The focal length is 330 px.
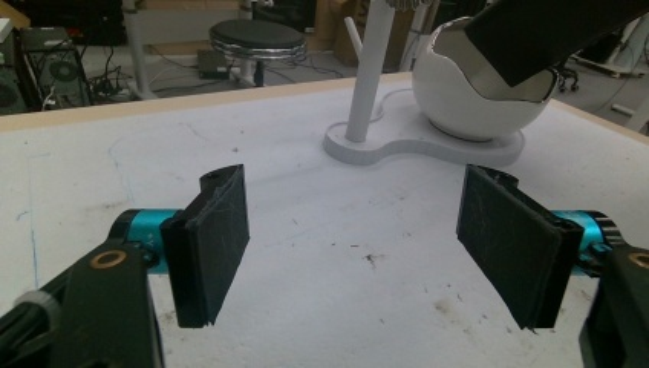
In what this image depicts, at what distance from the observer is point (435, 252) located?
0.761 feet

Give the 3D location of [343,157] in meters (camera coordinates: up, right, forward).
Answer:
(0.025, 0.017, 0.306)

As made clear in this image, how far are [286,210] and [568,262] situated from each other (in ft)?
0.629

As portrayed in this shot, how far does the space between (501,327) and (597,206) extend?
0.206m

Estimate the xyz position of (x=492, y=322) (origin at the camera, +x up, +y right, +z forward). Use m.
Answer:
(-0.081, 0.097, 0.192)

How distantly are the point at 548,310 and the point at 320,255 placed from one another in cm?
15.1

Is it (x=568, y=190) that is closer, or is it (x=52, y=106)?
(x=568, y=190)

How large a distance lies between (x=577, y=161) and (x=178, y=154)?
1.412 feet

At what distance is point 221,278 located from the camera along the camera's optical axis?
81 mm

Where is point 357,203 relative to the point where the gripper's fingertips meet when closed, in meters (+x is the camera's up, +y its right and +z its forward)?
(-0.007, 0.016, 0.149)

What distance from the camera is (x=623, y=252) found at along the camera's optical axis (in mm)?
68

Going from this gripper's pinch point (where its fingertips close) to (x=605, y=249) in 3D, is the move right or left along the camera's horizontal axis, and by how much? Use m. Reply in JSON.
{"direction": "right", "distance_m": 0.052}

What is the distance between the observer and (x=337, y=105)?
0.409 meters

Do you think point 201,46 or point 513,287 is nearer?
point 513,287

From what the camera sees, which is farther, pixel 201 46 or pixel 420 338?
pixel 201 46

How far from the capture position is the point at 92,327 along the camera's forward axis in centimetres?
4.9

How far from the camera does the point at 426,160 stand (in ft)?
1.093

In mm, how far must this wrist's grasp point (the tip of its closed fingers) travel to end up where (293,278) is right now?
101

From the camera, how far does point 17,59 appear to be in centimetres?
111.7

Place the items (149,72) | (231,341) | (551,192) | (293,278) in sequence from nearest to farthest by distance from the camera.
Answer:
(231,341) < (293,278) < (551,192) < (149,72)

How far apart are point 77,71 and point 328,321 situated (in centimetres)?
158.9

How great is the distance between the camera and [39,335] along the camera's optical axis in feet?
0.184

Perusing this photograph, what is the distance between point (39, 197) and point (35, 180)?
2.1cm

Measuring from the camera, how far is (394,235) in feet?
0.787

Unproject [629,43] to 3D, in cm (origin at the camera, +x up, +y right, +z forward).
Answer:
(153.9, 334.3, 362.5)

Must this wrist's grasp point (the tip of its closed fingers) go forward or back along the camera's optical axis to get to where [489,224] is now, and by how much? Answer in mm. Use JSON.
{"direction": "back", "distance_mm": 19}

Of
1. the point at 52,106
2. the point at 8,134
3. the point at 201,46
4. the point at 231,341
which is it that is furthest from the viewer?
the point at 201,46
